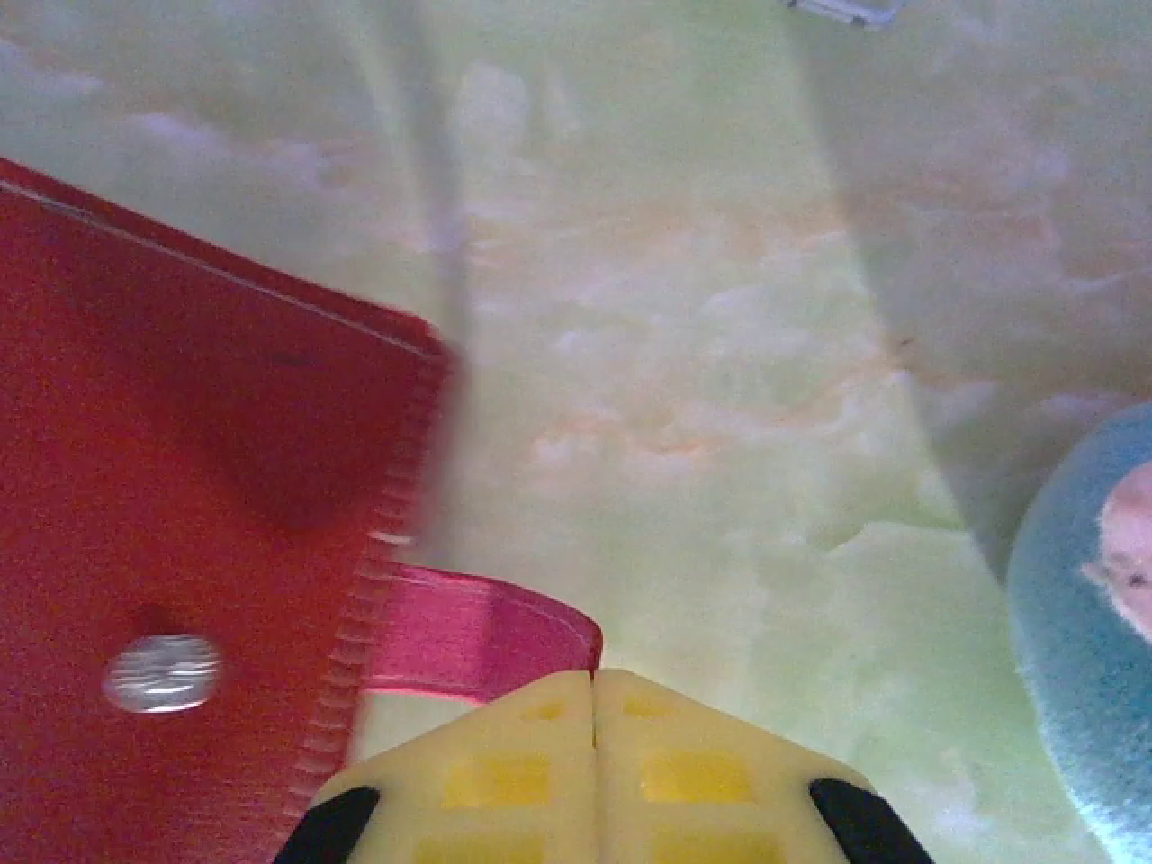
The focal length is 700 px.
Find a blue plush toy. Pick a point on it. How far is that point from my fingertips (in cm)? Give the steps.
Where the fingertips would meet: at (594, 707), depth ≈ 9.3 cm
Blue plush toy: at (1098, 596), depth ≈ 8.9 cm
Ahead = object depth - fingertip depth = 8.9 - 9.3 = -0.4 cm
Right of the fingertips ≈ 6.5 cm
Down from the fingertips ≈ -1.5 cm
Total distance = √(ahead² + right² + down²) = √((-0.4)² + 6.5² + (-1.5)²) = 6.7 cm
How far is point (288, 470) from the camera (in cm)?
12.3
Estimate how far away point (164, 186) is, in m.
0.128
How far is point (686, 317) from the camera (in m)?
0.130
